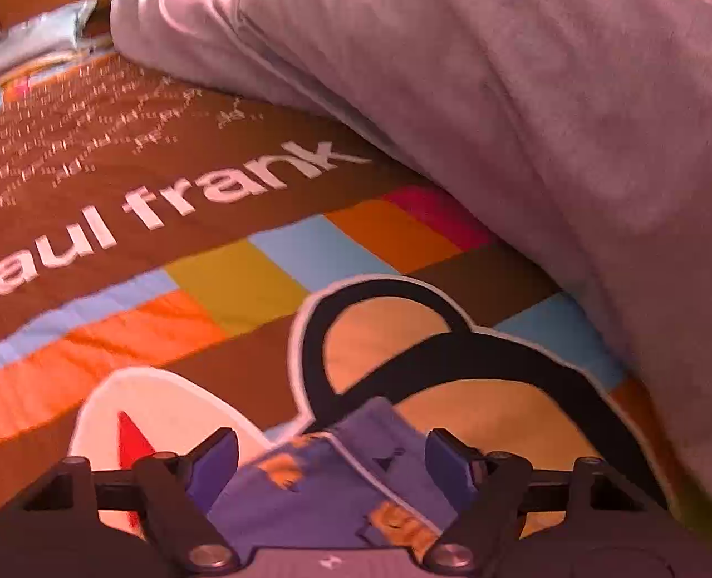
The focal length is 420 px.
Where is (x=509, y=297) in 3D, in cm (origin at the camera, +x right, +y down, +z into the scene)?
(10.2, 0.4, 26.3)

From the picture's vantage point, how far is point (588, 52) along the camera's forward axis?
0.143 metres

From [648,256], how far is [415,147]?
0.647 feet

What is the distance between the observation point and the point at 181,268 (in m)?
0.265

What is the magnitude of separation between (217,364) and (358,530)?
118mm

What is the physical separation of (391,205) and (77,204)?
11.25 inches

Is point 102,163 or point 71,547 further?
point 102,163

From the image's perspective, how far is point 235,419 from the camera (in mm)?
196

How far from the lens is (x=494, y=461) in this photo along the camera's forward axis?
9.2cm

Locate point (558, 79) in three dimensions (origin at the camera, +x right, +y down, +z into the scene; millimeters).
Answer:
(95, -100, 160)

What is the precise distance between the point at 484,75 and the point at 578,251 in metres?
0.115

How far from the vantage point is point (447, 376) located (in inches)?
8.70

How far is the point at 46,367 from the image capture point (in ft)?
0.671

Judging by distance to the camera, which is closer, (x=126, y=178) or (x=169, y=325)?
(x=169, y=325)

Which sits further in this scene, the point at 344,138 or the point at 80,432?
the point at 344,138

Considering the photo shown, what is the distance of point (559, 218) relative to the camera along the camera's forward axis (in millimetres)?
219

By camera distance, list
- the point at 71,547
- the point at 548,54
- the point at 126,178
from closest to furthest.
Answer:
the point at 71,547 → the point at 548,54 → the point at 126,178

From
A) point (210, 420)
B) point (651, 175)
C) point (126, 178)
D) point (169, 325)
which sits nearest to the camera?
point (651, 175)

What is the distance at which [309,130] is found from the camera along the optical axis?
1.306 feet

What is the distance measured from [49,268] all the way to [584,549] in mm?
357

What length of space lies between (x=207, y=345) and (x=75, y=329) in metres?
0.099

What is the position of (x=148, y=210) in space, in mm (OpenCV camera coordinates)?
(-170, -69, 309)

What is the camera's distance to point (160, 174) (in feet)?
1.134
